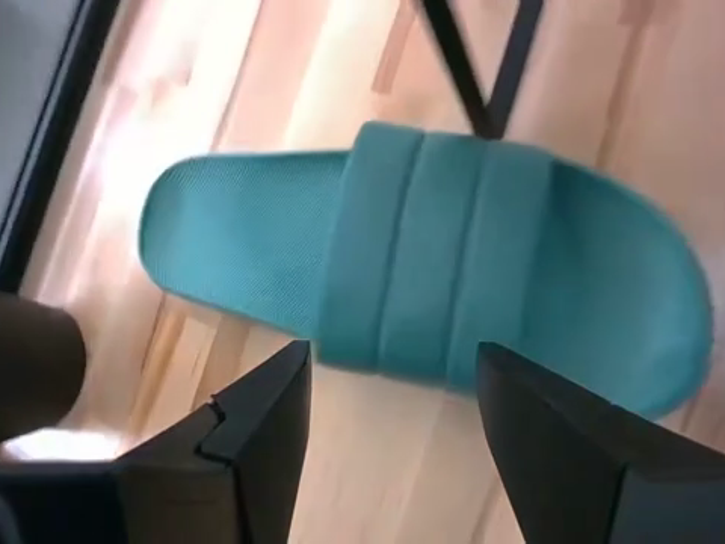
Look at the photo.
camera depth of the spot at pixel <174, 265>:
26.4 cm
the spot at pixel <577, 404> distance to camera:
7.5 cm
range the spot at pixel <307, 203> to the spot at pixel <86, 325>:
19.5 cm
the spot at pixel <86, 325>/the spot at pixel <307, 203> farther from lens:
the spot at pixel <86, 325>
